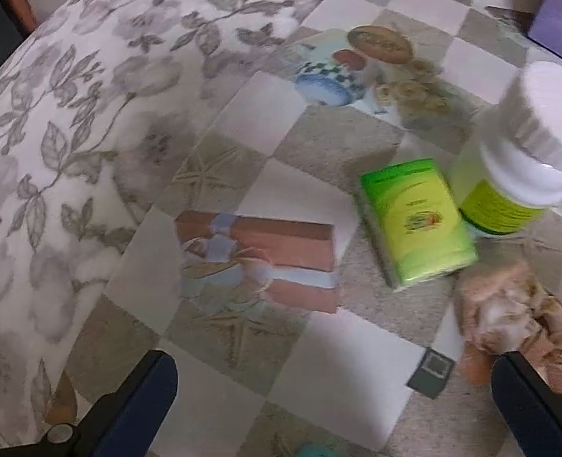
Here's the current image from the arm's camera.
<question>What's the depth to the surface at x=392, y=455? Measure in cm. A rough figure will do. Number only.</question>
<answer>16</answer>
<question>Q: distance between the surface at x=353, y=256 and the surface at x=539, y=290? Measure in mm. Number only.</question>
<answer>105</answer>
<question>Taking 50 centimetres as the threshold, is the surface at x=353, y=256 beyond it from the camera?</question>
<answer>nope</answer>
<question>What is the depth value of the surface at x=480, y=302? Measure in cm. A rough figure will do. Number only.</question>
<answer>17</answer>
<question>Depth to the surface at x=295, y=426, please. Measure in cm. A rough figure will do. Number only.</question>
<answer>17</answer>
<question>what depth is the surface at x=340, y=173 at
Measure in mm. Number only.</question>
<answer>219</answer>
